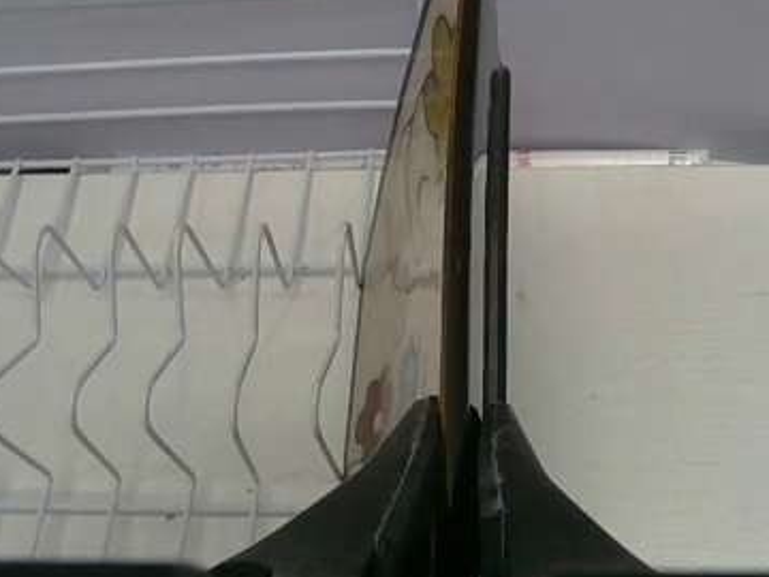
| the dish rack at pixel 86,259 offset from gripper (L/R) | 0.191 m left |
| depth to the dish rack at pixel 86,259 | 0.395 m |
